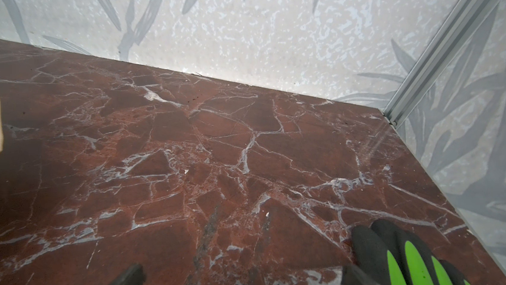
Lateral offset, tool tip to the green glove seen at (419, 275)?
Right 5.8 inches.

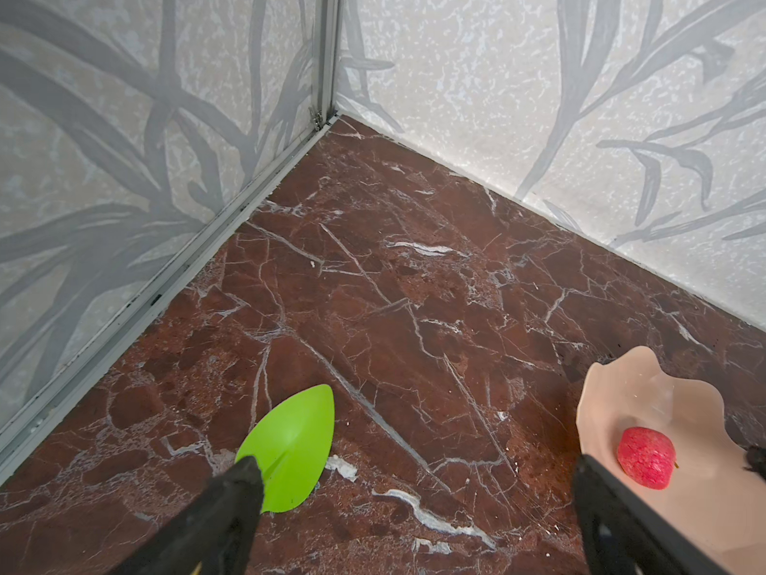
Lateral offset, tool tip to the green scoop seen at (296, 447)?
Left 4.1 inches.

